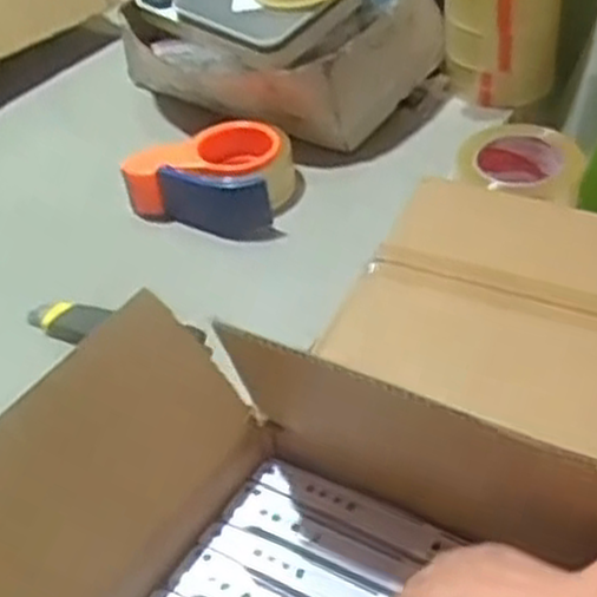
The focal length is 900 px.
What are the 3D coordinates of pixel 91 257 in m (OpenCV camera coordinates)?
(-0.184, -0.035, 0.840)

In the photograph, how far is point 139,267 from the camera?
2.701 ft

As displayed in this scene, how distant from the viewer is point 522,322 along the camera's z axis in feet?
2.133

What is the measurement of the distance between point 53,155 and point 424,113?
1.289ft

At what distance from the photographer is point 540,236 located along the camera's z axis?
71.9 centimetres

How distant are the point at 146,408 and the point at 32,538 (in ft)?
0.326

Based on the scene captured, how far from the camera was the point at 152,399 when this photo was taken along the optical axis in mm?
562

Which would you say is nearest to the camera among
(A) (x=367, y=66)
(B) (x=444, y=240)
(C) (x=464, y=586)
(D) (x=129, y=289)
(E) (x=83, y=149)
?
(C) (x=464, y=586)

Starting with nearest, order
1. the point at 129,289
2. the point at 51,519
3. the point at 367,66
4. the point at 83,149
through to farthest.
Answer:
the point at 51,519 < the point at 129,289 < the point at 367,66 < the point at 83,149

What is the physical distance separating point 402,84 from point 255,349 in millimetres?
507

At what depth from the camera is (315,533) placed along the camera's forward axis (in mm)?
578

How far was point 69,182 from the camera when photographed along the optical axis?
3.067ft

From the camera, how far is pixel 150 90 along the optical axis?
1028 mm

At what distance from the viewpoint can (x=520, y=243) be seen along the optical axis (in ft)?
2.334

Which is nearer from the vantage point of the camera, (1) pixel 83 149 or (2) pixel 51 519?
(2) pixel 51 519

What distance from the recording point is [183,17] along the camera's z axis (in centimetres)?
93.7

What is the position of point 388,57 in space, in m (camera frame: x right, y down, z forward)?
(0.090, -0.236, 0.907)

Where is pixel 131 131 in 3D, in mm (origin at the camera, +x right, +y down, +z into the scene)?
(-175, -175, 999)

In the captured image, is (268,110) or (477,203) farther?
(268,110)

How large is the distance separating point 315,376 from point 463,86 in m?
0.550

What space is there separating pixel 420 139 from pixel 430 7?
0.137 meters

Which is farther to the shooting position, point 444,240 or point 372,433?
point 444,240

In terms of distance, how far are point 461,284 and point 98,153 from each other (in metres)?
0.459
